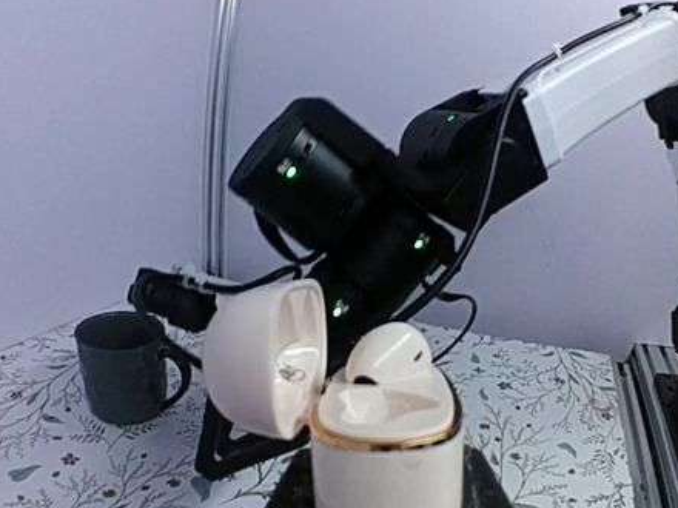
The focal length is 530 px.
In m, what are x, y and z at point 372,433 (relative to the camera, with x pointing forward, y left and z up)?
(0.066, -0.004, -0.024)

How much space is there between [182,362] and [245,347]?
420 millimetres

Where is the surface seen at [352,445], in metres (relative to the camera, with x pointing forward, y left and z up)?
(0.065, -0.001, -0.025)

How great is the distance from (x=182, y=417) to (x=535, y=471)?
1.123 feet

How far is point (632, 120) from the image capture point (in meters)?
0.639

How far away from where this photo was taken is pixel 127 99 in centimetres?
69.6

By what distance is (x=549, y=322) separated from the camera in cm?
75.5

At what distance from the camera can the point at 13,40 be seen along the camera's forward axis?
49.9cm

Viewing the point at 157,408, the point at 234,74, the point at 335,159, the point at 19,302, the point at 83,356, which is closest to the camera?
the point at 335,159

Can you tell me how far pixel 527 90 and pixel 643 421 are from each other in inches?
16.90

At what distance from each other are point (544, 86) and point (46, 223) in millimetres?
602

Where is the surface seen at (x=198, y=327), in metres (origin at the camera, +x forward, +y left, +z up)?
(0.311, 0.086, -0.045)

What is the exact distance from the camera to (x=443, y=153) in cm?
27.4

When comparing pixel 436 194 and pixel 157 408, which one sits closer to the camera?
pixel 436 194

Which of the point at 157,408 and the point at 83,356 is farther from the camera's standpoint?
the point at 157,408

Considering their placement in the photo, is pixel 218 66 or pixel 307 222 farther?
pixel 218 66

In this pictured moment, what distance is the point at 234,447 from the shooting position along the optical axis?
0.307 m

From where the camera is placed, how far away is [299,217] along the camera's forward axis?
27.0cm

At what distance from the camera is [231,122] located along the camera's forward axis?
35.04 inches

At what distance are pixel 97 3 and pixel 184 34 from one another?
0.634ft

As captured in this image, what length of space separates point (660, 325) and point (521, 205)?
0.955ft

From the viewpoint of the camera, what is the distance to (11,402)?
468 mm

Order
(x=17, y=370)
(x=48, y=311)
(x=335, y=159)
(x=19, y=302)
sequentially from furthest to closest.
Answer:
(x=48, y=311) > (x=19, y=302) > (x=17, y=370) > (x=335, y=159)
